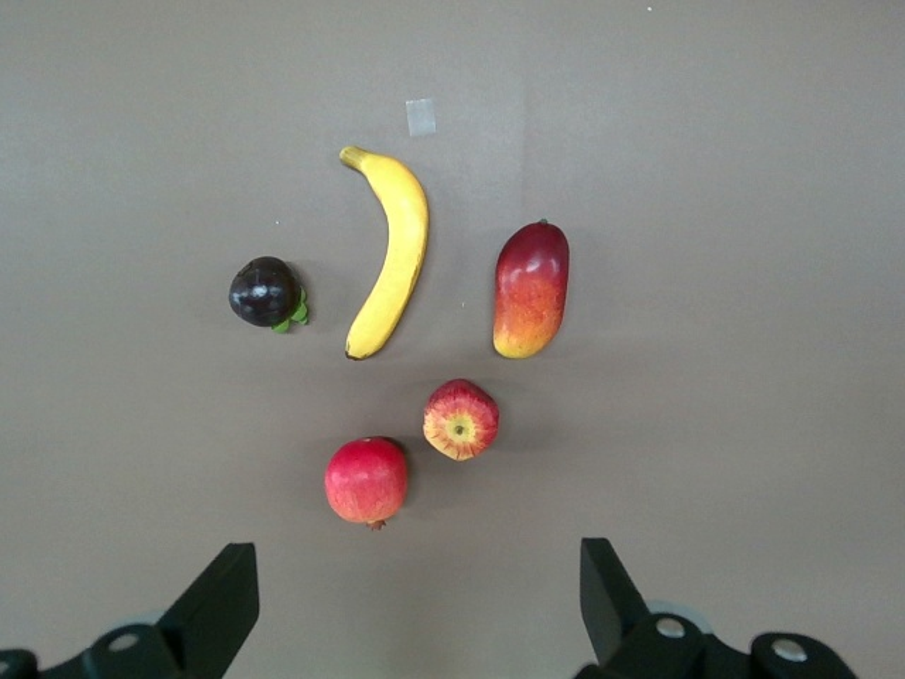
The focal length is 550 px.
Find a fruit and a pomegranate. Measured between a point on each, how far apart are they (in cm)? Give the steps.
Fruit: pixel (532, 265), depth ~ 45.3 cm
Pomegranate: pixel (365, 480), depth ~ 48.3 cm
Difference in the image plane ~ 23.4 cm
Depth difference = 48.3 - 45.3 = 3.0 cm
Straight-line distance = sqrt(difference in the image plane**2 + depth difference**2) = sqrt(23.4**2 + 3.0**2) = 23.6 cm
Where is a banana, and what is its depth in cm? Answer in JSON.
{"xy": [398, 190], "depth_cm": 46.9}
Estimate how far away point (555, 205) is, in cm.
49.6
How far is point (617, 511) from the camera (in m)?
0.55
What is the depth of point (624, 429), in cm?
53.5
